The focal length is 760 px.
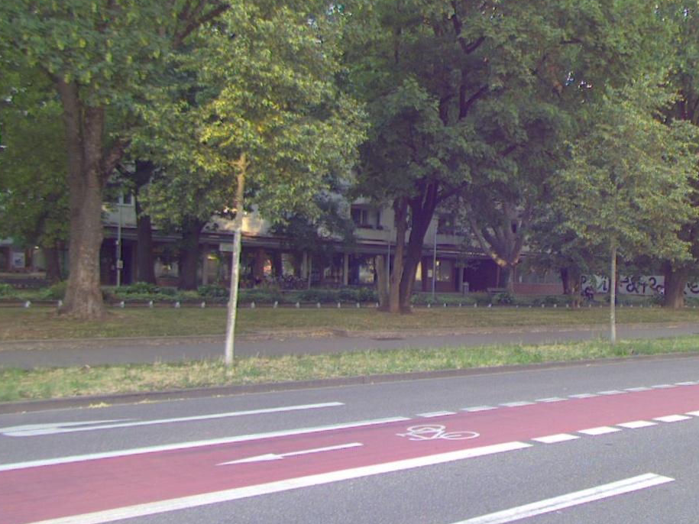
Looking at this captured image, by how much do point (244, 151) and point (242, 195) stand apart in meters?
1.52

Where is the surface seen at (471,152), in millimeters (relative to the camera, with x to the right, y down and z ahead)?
(2838, -2428, 17363)

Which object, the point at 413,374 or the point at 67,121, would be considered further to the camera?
the point at 67,121

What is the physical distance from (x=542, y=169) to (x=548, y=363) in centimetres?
879

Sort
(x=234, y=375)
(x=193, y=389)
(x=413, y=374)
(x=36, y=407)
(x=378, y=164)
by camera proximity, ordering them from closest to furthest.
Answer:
(x=36, y=407)
(x=193, y=389)
(x=234, y=375)
(x=413, y=374)
(x=378, y=164)

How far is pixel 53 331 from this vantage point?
1633 centimetres

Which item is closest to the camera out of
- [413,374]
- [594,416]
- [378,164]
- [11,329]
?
[594,416]

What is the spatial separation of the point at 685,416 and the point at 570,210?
979 centimetres

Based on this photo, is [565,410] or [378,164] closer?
[565,410]

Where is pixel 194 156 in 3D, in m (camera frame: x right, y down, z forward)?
(-2.32, -1.55, 12.07)

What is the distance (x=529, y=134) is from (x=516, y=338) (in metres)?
5.10

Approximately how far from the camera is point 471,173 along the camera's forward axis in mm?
17336

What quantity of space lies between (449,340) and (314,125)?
318 inches

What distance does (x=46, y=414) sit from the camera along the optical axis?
9.33m

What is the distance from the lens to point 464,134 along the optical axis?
1710 cm

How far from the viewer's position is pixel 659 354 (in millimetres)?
16764

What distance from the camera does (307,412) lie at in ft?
30.2

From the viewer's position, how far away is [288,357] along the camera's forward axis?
558 inches

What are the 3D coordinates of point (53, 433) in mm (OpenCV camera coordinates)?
(-2955, 1681, 8063)

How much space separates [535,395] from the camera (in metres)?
10.5

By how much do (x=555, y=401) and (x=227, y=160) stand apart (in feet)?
21.5

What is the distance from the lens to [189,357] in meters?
13.9
